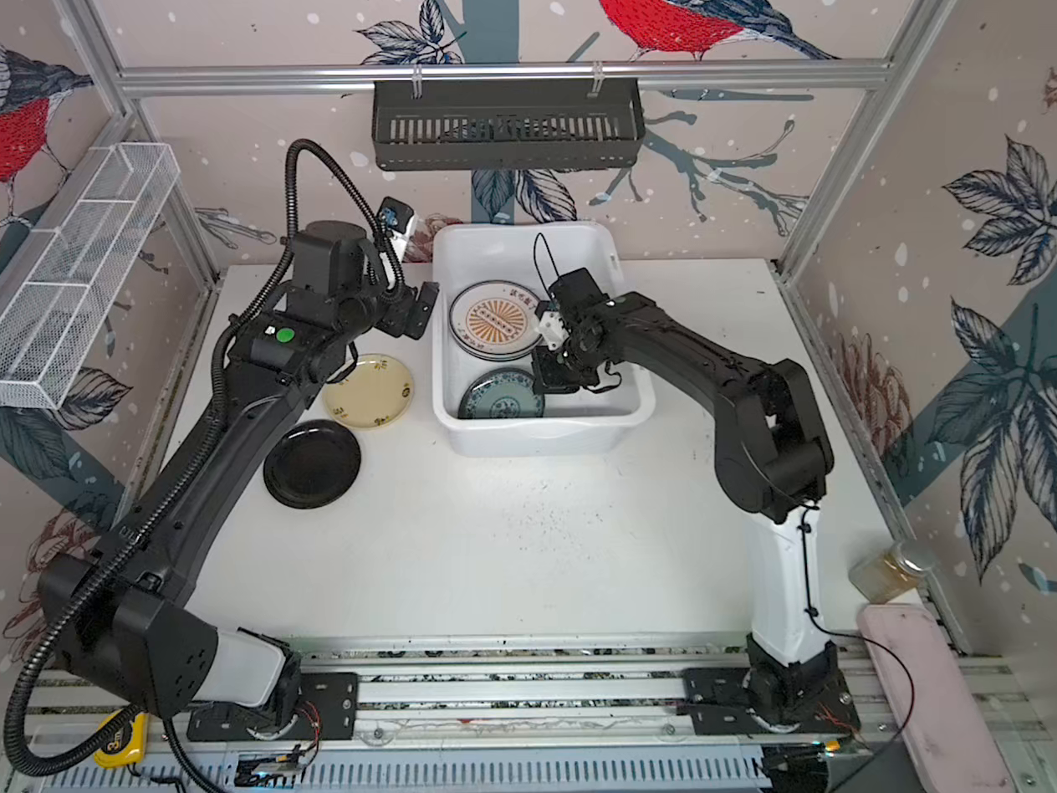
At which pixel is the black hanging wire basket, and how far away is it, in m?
(453, 125), 1.080 m
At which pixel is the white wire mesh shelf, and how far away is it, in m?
(22, 362), 0.706 m
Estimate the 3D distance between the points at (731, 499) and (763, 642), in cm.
19.0
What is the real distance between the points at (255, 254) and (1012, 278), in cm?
121.2
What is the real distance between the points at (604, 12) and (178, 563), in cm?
89.1
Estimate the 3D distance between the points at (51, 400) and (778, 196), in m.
1.193
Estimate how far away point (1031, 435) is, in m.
0.717
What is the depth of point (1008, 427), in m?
0.750
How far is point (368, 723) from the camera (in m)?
0.741
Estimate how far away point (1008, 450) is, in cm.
75.1
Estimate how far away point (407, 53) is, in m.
0.947
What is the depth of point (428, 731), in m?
0.737
